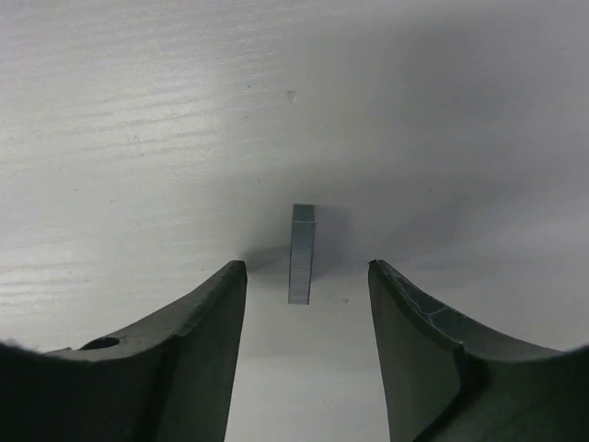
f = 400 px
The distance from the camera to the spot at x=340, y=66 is 4.7 inches.
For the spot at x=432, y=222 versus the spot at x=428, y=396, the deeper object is the spot at x=432, y=222.
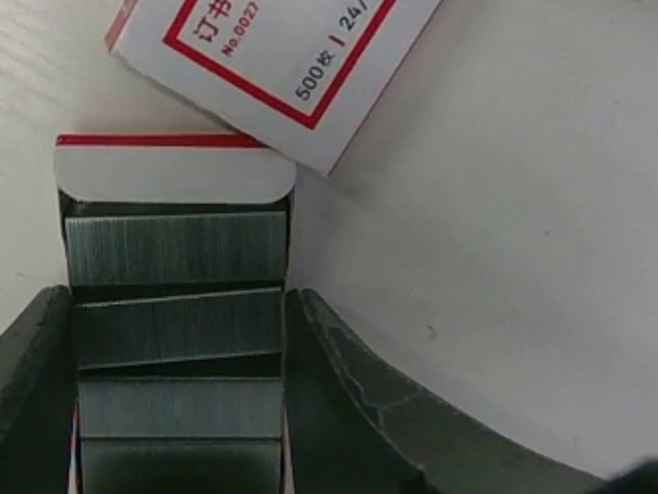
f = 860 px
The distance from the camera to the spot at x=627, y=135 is 6.0 inches.
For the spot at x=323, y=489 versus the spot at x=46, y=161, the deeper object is the spot at x=46, y=161.
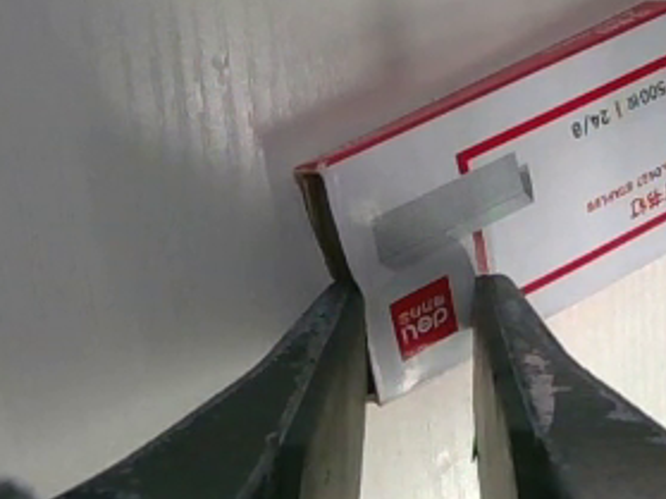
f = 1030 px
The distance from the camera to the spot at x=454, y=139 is 5.5 inches.
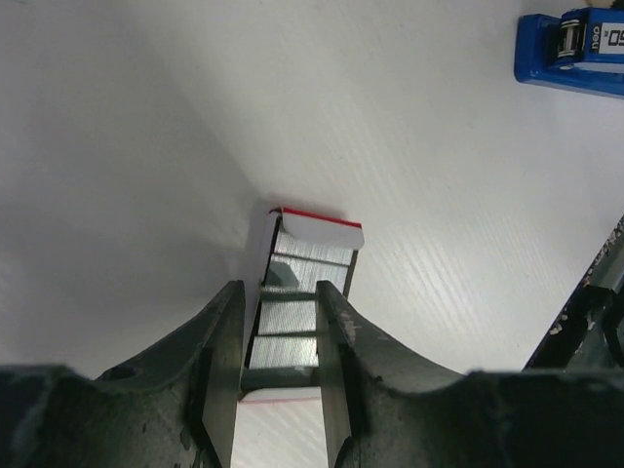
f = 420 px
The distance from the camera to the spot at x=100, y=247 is 4.9 inches.
